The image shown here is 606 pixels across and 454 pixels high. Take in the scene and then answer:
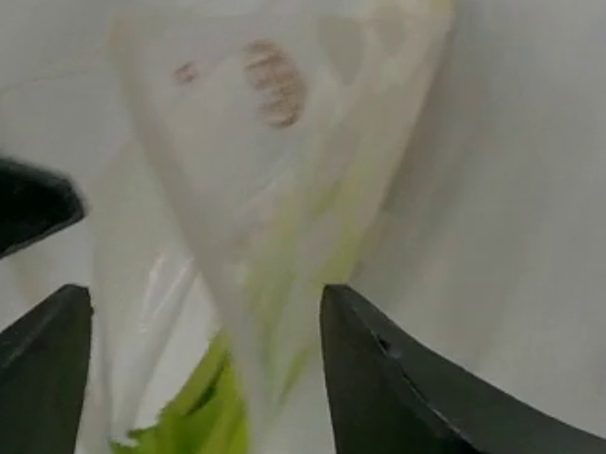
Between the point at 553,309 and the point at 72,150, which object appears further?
the point at 72,150

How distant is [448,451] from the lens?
0.076 m

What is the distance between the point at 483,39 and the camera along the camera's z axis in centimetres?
37.2

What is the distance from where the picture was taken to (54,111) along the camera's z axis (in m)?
0.497

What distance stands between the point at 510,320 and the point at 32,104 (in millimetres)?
360

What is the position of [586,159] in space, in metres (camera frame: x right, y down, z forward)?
(0.127, -0.031, 0.341)

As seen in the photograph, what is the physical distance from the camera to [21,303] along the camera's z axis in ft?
1.566

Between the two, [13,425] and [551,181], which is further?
[551,181]

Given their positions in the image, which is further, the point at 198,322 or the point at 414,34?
the point at 198,322

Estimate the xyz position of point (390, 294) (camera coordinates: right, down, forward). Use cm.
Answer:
(4.2, 3.3, 36.8)

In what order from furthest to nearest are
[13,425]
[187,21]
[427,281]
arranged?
[187,21]
[427,281]
[13,425]

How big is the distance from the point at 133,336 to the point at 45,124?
0.579 feet

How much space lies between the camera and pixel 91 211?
46.2 centimetres

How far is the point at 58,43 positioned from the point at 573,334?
1.280 ft

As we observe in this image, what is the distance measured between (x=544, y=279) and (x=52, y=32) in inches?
14.95

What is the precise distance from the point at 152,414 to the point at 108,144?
17.6 cm

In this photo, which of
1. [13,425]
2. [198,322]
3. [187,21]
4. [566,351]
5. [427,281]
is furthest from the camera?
[187,21]

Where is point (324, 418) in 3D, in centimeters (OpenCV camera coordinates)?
(1.0, 9.6, 37.1)

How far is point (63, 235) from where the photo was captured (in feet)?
1.543

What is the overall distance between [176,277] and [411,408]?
34.5cm

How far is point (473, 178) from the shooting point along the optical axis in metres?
0.361

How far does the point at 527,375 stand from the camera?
0.335 m

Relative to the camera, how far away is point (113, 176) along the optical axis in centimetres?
45.9
